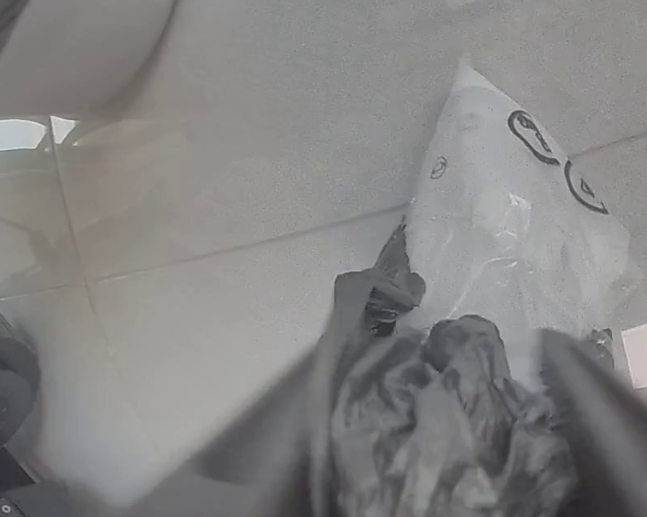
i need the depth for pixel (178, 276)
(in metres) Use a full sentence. In this image, the depth of pixel (178, 276) is roughly 0.269 m.
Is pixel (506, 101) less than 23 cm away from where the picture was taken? yes
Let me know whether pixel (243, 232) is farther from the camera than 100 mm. yes
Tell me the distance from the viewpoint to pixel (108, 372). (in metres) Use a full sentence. Pixel (108, 372) appears at a camera distance of 0.334 m.
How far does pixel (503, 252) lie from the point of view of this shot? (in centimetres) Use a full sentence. The distance between the lens and pixel (503, 252) is 10.1 cm.
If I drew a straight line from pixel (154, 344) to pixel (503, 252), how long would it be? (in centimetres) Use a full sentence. Pixel (154, 344) and pixel (503, 252) are 25.9 cm apart.
